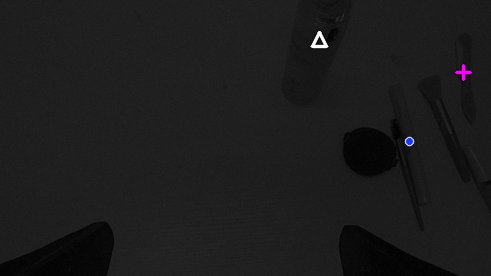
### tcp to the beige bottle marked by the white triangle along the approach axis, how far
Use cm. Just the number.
19.9

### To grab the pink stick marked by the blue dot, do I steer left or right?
right

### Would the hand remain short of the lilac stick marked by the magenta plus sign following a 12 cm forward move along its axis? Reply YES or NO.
YES

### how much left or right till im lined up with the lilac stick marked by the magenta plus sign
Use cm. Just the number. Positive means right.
24.7

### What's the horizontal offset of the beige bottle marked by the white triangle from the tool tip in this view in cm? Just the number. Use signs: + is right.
6.7

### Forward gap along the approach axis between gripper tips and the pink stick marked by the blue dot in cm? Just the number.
20.6

